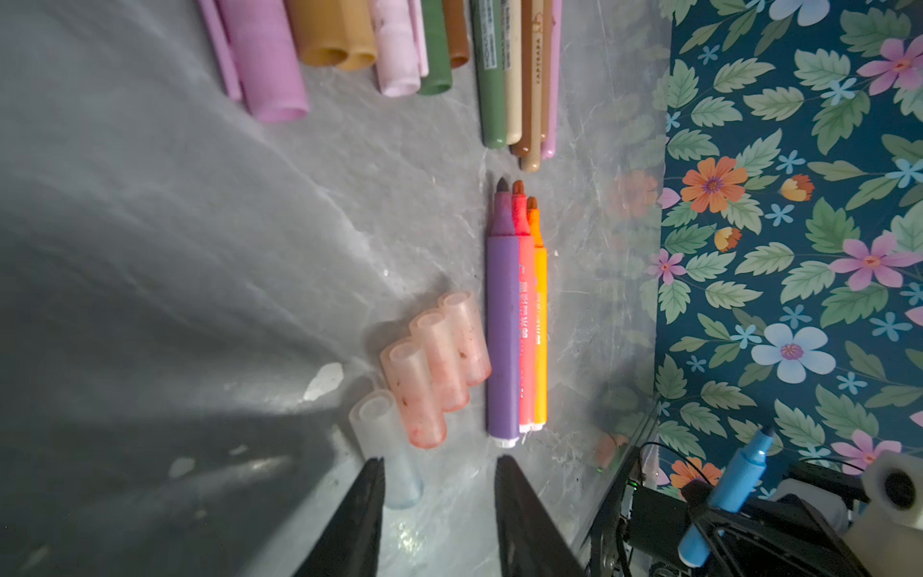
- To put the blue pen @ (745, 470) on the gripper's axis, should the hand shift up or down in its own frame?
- Down
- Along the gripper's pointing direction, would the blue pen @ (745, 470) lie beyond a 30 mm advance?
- Yes
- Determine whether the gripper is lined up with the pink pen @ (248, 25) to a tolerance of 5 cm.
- No
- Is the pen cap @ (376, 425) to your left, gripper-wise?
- Yes
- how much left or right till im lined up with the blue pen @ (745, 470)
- Right by 200 mm
